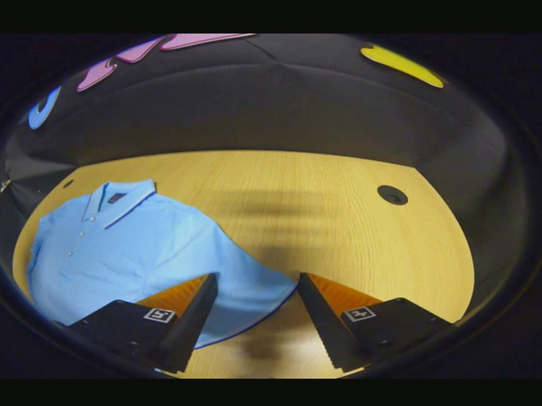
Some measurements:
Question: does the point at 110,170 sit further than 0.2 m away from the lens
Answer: yes

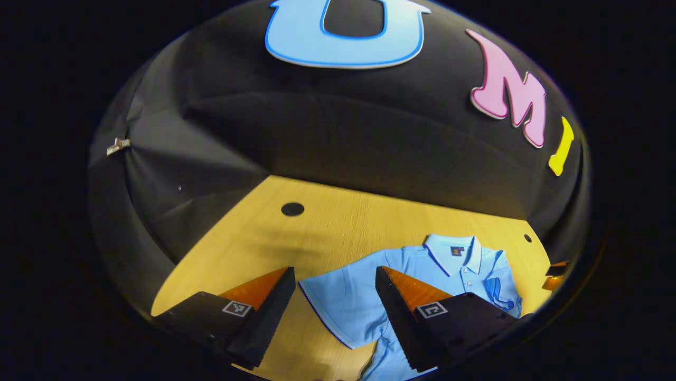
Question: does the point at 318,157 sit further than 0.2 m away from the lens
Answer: yes

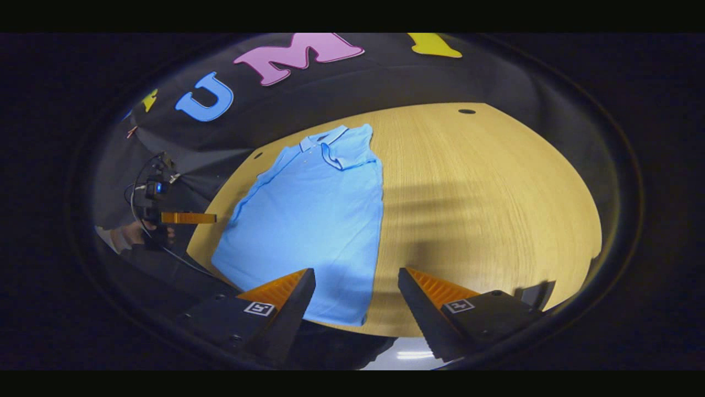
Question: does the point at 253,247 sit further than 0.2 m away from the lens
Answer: yes

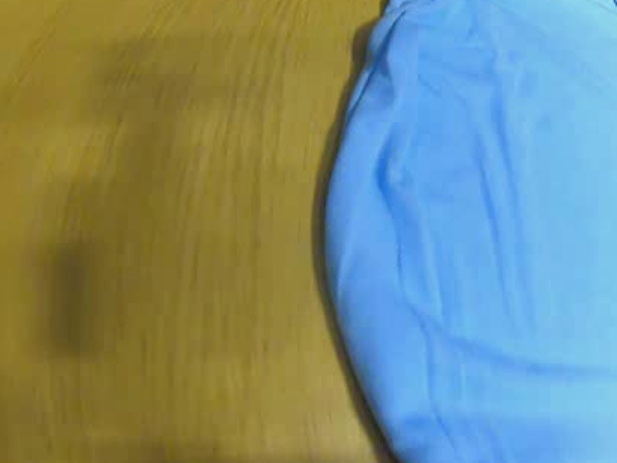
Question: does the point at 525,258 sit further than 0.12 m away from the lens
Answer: yes

